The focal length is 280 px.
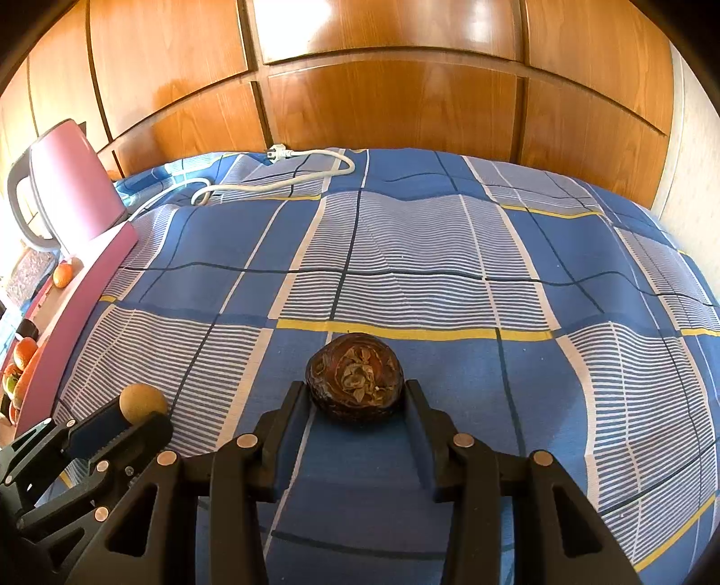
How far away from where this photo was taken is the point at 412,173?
0.27 meters

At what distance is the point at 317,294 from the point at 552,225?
8.77 inches

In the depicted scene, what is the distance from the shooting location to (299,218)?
23.0 cm

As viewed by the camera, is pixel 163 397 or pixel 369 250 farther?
pixel 369 250

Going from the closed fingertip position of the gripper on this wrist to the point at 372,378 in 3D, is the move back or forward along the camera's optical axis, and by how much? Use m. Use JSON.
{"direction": "back", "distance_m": 0.023}

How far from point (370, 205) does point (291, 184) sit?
8.3 centimetres

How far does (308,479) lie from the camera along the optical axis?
0.10 meters

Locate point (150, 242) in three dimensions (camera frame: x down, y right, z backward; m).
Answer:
(-0.080, -0.231, -0.244)

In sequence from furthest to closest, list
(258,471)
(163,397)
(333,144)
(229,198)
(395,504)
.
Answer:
(333,144) → (229,198) → (163,397) → (395,504) → (258,471)

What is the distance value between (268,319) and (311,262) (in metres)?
0.06

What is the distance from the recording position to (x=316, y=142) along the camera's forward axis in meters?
0.36

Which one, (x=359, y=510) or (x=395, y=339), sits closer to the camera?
(x=359, y=510)

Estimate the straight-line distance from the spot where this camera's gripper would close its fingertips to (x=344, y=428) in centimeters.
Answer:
2.3

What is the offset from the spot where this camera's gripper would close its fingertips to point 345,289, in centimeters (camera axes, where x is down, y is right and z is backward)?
(-5.1, -0.7, -4.0)

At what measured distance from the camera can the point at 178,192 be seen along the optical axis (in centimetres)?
33.6

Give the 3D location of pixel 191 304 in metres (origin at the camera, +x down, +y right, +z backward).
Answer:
(-0.006, -0.116, -0.173)

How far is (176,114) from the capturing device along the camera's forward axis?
30.9 centimetres

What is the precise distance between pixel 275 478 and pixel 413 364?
0.09 m

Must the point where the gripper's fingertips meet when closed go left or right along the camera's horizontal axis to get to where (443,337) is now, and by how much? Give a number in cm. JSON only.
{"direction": "right", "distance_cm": 4.5}

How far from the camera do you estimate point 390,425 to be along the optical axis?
10.9cm

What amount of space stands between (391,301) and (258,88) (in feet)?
1.30

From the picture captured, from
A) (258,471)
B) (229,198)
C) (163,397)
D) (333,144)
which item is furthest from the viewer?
(333,144)

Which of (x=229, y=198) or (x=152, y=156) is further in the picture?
(x=152, y=156)

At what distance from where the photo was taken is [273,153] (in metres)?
0.36

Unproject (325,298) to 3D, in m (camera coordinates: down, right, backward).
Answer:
(-0.009, -0.018, -0.166)

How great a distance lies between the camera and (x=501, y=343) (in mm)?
131

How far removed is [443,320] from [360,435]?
0.249 ft
